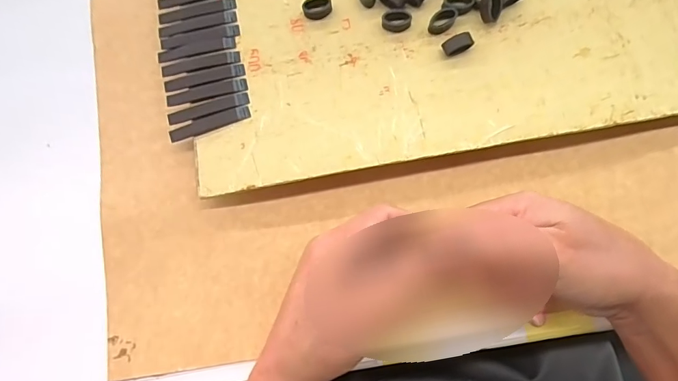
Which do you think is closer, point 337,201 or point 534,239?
point 534,239

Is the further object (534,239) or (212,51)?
(212,51)

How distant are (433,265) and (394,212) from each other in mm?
40

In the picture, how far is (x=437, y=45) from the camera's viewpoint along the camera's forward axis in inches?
12.29

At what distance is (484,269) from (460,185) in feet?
0.261

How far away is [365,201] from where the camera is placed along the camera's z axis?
318mm

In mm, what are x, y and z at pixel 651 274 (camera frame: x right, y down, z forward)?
(169, 45, 224)

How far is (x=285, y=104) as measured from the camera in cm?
31.3

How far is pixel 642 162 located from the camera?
310mm

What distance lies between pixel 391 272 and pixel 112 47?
27.9cm

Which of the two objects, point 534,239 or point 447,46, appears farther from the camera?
point 447,46

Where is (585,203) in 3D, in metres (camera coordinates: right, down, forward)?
(0.183, 0.009, 0.309)

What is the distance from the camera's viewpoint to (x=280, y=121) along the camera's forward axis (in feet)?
1.019

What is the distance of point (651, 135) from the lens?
1.032ft

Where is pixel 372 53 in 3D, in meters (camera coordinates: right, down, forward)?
(0.025, -0.102, 0.316)

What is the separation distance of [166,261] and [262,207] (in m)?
0.080

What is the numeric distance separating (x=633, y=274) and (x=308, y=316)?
0.579 ft

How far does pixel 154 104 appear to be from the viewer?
338mm

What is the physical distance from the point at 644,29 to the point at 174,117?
0.354 metres

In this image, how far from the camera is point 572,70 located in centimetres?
30.6

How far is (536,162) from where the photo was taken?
12.42 inches
